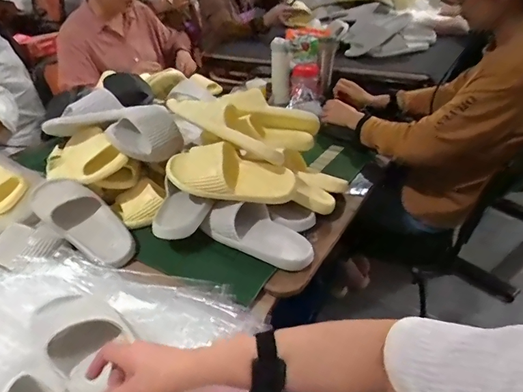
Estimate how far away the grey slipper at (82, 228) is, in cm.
76.9
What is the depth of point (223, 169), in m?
0.75
